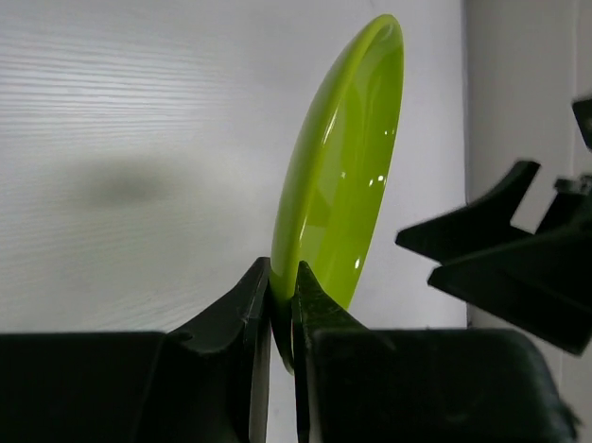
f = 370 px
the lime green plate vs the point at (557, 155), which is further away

point at (557, 155)

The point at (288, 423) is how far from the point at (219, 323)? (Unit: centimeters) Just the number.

34.7

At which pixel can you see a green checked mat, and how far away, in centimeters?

no green checked mat in this image

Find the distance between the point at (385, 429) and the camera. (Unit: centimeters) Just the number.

2.9

